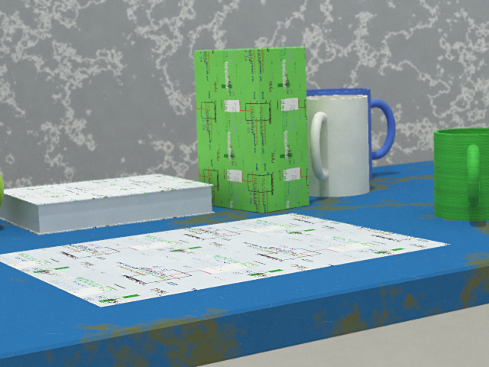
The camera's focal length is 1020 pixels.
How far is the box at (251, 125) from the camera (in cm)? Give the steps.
Real size ≈ 15.5 cm
Opposite edges: (249, 49), (255, 212)
Size in pixels = √((255 - 249)² + (212 - 49)²) = 163 px
Depth = focal length × real size / size in pixels = 1020 × 15.5 / 163 = 97.0 cm
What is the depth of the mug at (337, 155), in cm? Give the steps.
Real size ≈ 10.4 cm
Opposite edges: (336, 96), (339, 196)
Size in pixels = √((339 - 336)² + (196 - 96)²) = 100 px
Depth = focal length × real size / size in pixels = 1020 × 10.4 / 100 = 106.1 cm
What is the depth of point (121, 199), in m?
0.940
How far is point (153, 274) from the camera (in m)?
0.726
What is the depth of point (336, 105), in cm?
105.6
